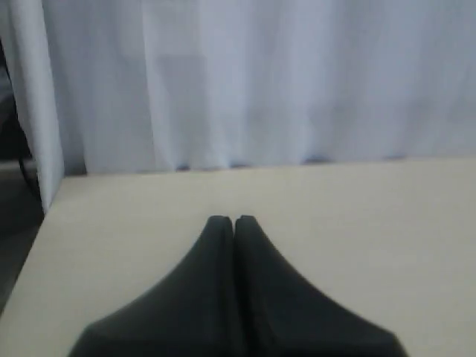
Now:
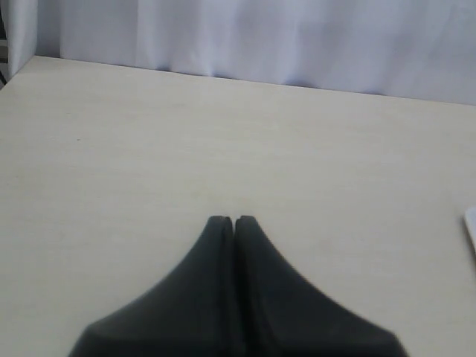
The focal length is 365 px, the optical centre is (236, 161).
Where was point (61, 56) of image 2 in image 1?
[87, 172]
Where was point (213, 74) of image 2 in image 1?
[229, 166]
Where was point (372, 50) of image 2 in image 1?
[385, 122]
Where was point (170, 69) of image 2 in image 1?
[189, 167]
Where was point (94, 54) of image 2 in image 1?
[116, 166]
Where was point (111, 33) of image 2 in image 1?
[130, 147]
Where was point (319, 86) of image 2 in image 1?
[335, 160]
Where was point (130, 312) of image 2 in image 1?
on the gripper
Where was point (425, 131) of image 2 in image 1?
[449, 204]
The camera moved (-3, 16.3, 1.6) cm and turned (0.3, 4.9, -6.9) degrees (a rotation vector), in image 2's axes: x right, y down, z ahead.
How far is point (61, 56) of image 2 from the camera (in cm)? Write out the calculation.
In image 1: (87, 172)
Lens distortion: small
Corrected for the turn = (87, 172) rotated by (-0.3, -4.9, 6.9) degrees = (49, 154)
Parallax in y = 154 - 56 = 98 px
Pixels from centre = 154 - 161 = -7 px
Depth = (focal length × move down - pixels from centre × move ahead) / parallax = (365 × 16.3 - (-7) × 1.6) / 98 = (5949.5 - (-11.2)) / 98 = 5960.7 / 98 = 60.8 cm
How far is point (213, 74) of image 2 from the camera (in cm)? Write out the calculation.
In image 1: (229, 166)
Lens distortion: small
Corrected for the turn = (229, 166) rotated by (-0.3, -4.9, 6.9) degrees = (197, 165)
Parallax in y = 165 - 74 = 91 px
Pixels from centre = 165 - 161 = 4 px
Depth = (focal length × move down - pixels from centre × move ahead) / parallax = (365 × 16.3 - 4 × 1.6) / 91 = (5949.5 - 6.4) / 91 = 5943.1 / 91 = 65.3 cm
